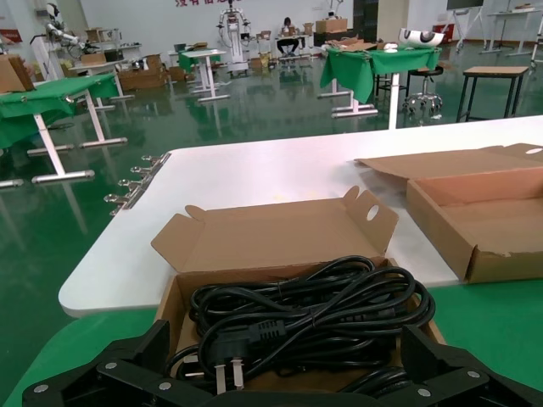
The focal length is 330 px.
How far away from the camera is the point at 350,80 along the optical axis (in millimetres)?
2929

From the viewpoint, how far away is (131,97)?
6303 mm

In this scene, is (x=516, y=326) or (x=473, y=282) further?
(x=473, y=282)

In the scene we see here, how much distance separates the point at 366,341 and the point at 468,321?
136 millimetres

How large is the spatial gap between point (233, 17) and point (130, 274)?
686.3 cm

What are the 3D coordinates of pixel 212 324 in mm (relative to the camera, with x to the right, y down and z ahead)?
(-54, 118, 318)

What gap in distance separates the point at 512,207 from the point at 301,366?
0.43 meters

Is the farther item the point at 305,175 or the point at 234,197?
the point at 305,175

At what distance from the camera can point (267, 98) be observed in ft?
16.78

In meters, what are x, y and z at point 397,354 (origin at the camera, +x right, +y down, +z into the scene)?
(0.119, 0.142, 0.305)

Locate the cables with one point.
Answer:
[314, 297]

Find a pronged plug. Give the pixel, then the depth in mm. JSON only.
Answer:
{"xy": [233, 340], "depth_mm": 272}

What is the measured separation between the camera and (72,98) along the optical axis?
8.827 ft

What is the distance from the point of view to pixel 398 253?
443 mm

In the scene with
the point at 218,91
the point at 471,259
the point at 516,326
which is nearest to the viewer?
the point at 516,326

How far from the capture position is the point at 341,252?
400mm

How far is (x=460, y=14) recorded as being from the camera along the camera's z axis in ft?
19.49

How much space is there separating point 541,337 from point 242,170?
1.875 ft

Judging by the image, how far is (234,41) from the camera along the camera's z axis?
6449 millimetres
